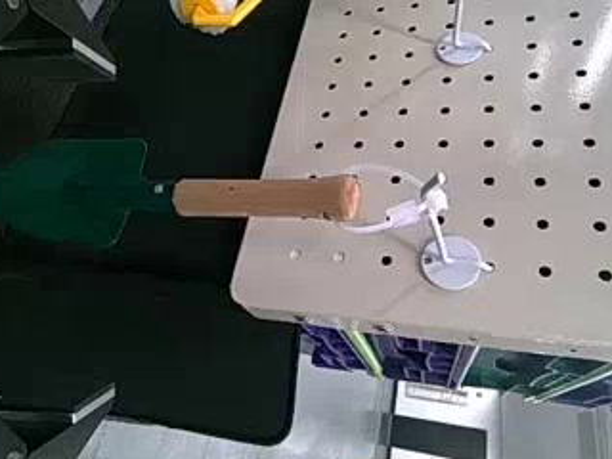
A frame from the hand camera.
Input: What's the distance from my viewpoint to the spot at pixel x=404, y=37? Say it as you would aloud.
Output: thirty-three centimetres
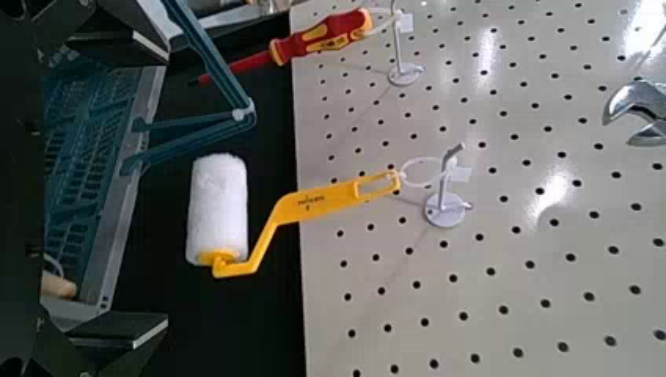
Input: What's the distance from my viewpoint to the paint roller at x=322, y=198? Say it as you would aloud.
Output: twenty-four centimetres
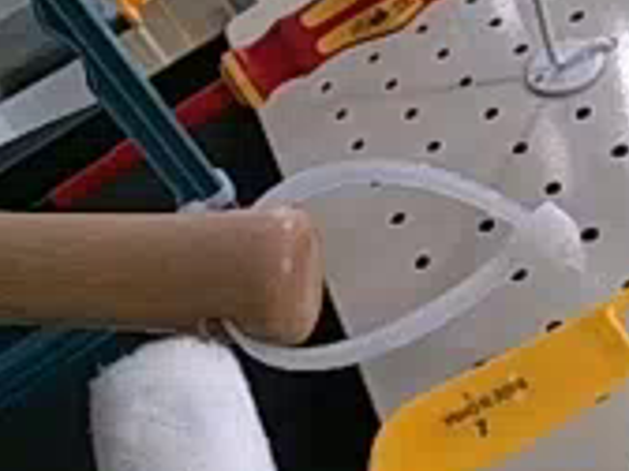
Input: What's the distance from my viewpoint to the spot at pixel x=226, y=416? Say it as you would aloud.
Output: nineteen centimetres
